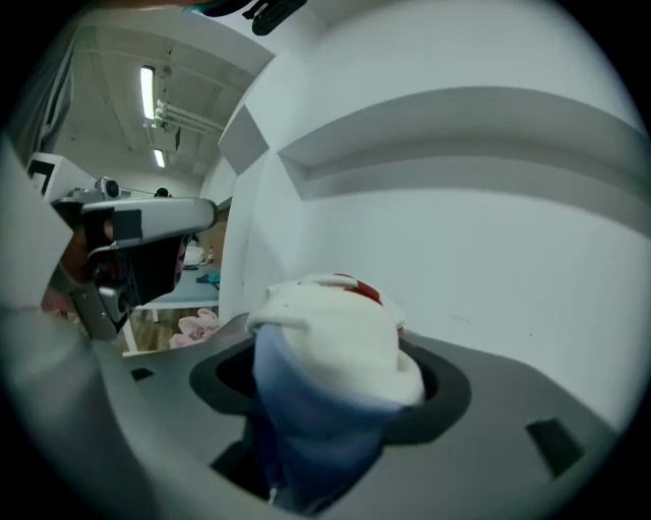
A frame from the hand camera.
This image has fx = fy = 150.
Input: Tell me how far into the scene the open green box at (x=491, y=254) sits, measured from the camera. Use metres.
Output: I can't find the open green box in this picture.
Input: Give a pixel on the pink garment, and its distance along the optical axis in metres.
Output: (x=198, y=327), 0.358 m
